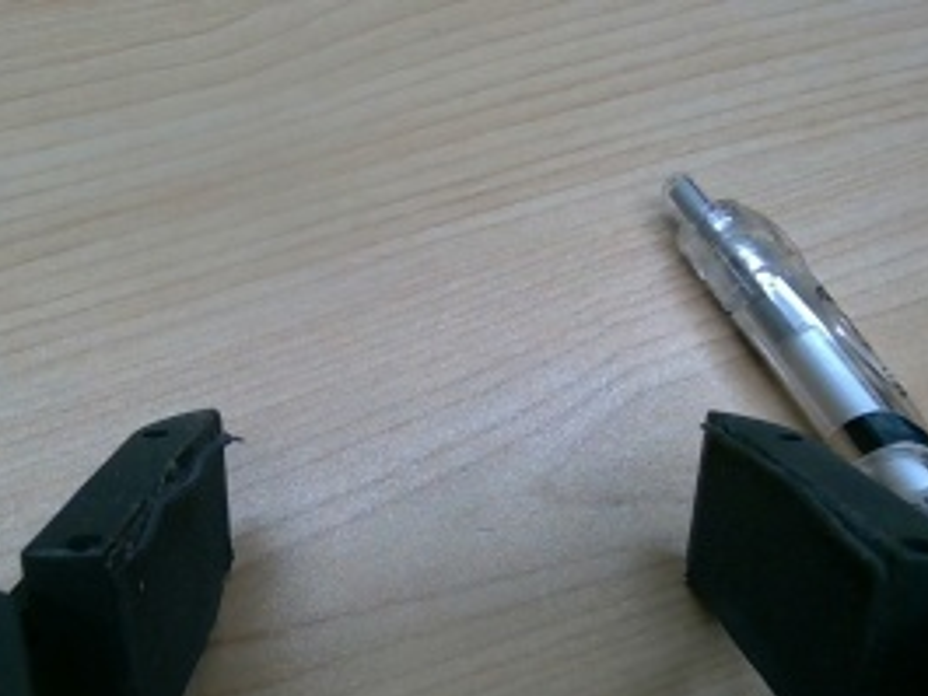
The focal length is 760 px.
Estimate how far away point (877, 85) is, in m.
0.159
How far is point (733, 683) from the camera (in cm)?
9.8
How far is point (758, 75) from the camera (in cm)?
16.0
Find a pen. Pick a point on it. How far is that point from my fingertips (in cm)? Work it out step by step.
Where the fingertips would meet: at (453, 470), depth ≈ 11.4 cm
Pen: at (747, 260), depth ≈ 12.2 cm
Ahead = object depth − fingertip depth = 12.2 − 11.4 = 0.8 cm
Right of the fingertips ≈ 4.8 cm
Down from the fingertips ≈ -3.3 cm
Total distance = √(ahead² + right² + down²) = √(0.8² + 4.8² + (-3.3)²) = 5.9 cm
